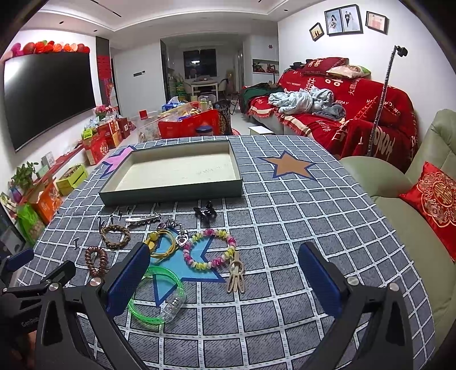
[request] Any idea how far the red cushion at (319, 66) is from the bare tray at (197, 170), in inches?
[reply] roughly 85.1 inches
[request] Any idea how far the jewelry at (222, 234) is from the beige clip at (236, 266), in inches?
[reply] roughly 2.2 inches
[request] Could you tell me the width of the jewelry at (222, 234), in inches?
[reply] roughly 2.9 inches
[request] What depth would a depth sensor at the camera report for the red cushion at (319, 66), in inches?
[reply] roughly 56.2 inches
